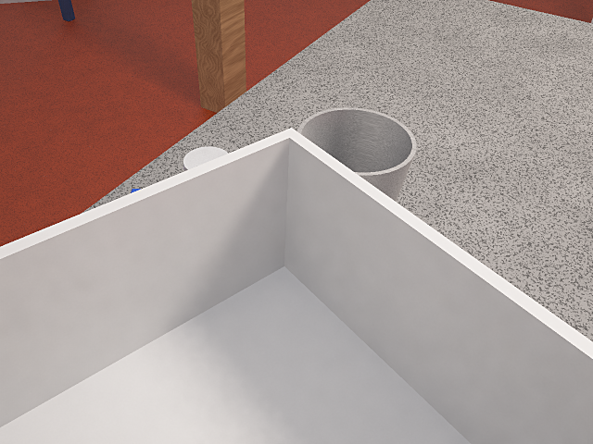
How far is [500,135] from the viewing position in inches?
22.05

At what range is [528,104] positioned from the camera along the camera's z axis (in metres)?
0.610

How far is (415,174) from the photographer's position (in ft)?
1.653

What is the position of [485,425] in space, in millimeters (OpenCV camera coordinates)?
(104, 111, 291)

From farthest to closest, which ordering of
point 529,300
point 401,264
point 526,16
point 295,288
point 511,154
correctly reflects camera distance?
point 526,16, point 511,154, point 295,288, point 401,264, point 529,300

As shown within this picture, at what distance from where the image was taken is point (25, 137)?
1609 millimetres

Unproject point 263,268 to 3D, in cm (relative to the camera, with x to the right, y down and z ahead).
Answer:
(-2.4, 3.4, 38.9)

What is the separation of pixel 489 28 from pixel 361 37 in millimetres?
197

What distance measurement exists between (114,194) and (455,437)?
331 mm

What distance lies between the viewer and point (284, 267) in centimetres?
40.5

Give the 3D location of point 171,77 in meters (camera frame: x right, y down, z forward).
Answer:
(-0.451, -0.525, 1.922)

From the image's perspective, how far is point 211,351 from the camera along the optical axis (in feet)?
1.142

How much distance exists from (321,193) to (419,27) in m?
0.534

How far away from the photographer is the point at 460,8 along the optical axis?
82.1 cm

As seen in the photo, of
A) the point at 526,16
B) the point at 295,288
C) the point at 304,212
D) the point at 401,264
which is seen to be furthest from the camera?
the point at 526,16

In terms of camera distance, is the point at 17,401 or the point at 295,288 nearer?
the point at 17,401

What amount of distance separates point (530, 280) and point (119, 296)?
11.84 inches

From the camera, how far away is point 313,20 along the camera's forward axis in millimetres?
2354

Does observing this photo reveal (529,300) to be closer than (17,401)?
Yes

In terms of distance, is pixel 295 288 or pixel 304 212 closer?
pixel 304 212

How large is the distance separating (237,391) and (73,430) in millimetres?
96

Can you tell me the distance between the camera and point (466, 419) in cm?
30.3

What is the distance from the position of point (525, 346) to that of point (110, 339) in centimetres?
23.3
